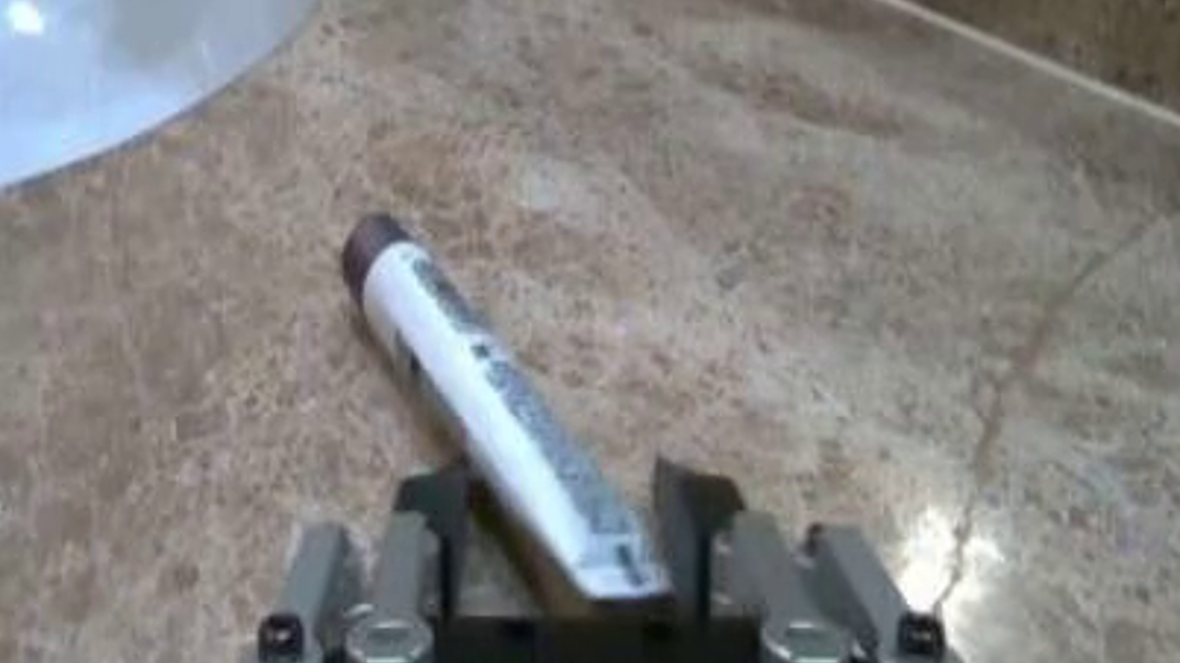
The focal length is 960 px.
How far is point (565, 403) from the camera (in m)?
0.253
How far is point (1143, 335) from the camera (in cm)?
26.4
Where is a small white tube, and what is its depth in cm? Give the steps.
Pixel: (544, 476)
Edge pixels: (352, 233), (640, 600)
Size in pixels = sqrt((640 - 352)^2 + (600 - 233)^2) = 467 px
True size ≈ 11.1 cm
Depth = focal length * true size / size in pixels = 960 * 11.1 / 467 = 22.8 cm
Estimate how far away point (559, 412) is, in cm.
25.0
